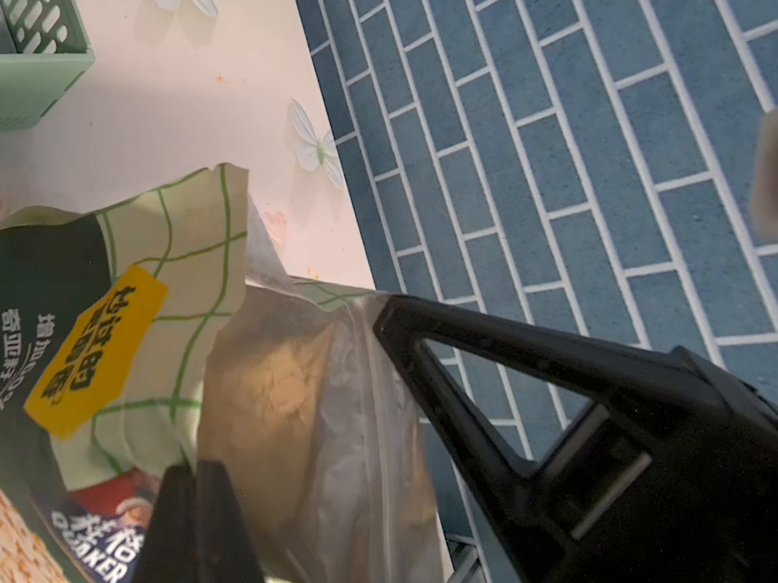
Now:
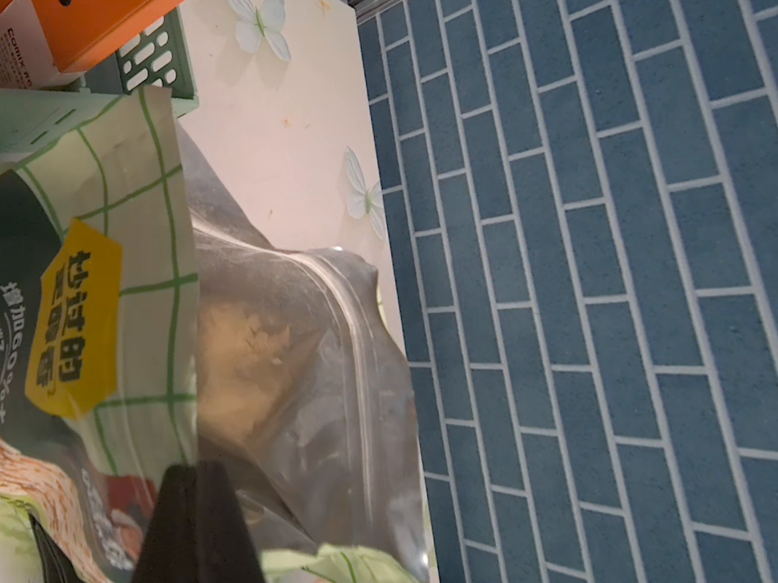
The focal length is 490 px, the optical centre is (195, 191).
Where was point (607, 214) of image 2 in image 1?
[558, 124]
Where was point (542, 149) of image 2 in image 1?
[487, 69]
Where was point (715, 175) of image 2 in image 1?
[660, 64]
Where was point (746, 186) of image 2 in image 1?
[691, 70]
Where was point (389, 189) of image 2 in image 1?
[342, 137]
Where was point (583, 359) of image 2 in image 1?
[554, 276]
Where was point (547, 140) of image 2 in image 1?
[491, 58]
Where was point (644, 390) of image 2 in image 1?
[617, 297]
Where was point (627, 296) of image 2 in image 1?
[589, 203]
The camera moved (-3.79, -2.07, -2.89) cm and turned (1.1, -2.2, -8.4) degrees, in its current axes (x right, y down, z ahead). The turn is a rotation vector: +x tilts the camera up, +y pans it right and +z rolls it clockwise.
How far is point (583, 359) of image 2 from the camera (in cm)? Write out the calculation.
Same point in image 1: (554, 276)
Lens distortion: small, but non-square pixels can throw off triangulation
Estimated depth: about 50.3 cm
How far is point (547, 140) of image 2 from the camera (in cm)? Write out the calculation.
Same point in image 1: (491, 58)
Lens distortion: small, but non-square pixels can throw off triangulation
Estimated depth: about 53.7 cm
